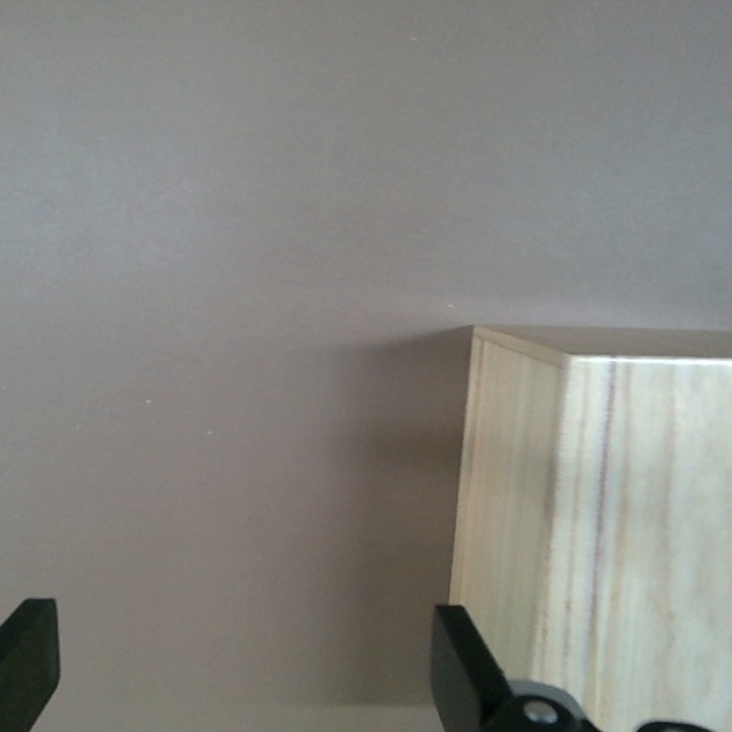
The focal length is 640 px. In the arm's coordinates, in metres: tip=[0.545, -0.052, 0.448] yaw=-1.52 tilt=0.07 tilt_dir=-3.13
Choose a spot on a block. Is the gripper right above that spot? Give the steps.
Block: pixel (629, 565)
Going straight down, the gripper lands at: (276, 389)
Offset right in the image ≈ 0.238 m
Offset up in the image ≈ -0.093 m
Image right, in the arm's axes = (cos(yaw), sin(yaw)) = (cos(-1.52), sin(-1.52)) = (0.051, -0.999)
Image up, in the arm's axes = (-sin(yaw), cos(yaw)) = (0.999, 0.051)
Move = offset right × image right + offset up × image up = 0.238 × (0.051, -0.999) + (-0.093) × (0.999, 0.051) = (-0.081, -0.243) m
New position = tip + move = (0.545, -0.052) + (-0.081, -0.243) = (0.464, -0.295) m
Length of the move = √((-0.081)² + (-0.243)²) = 0.256 m
Lined up (within 0.02 m)? 0.256 ≥ 0.02, so no
